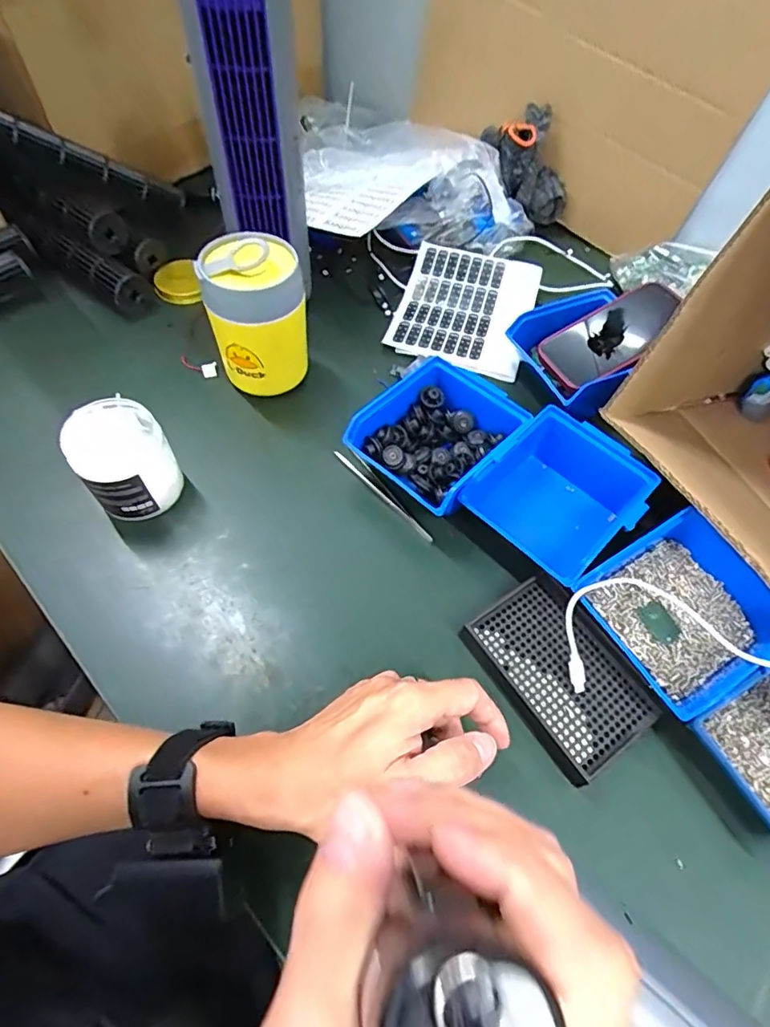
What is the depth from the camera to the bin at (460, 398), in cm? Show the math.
Edges: (479, 377), (391, 481)
Real size across the view ≈ 12.9 cm
Size in the image = sqrt((479 - 391)^2 + (481 - 377)^2) = 136 px
Focal length ≈ 510 px
Depth = focal length * real size / size in the image = 510 * 12.9 / 136 = 48.4 cm
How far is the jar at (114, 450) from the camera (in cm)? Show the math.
Edges: (84, 404), (166, 512)
Real size across the view ≈ 11.8 cm
Size in the image = sqrt((166 - 84)^2 + (512 - 404)^2) = 136 px
Depth = focal length * real size / size in the image = 510 * 11.8 / 136 = 44.2 cm
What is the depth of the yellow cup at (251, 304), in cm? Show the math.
Edges: (237, 232), (277, 396)
Real size across the view ≈ 16.6 cm
Size in the image = sqrt((277 - 237)^2 + (396 - 232)^2) = 169 px
Depth = focal length * real size / size in the image = 510 * 16.6 / 169 = 50.1 cm
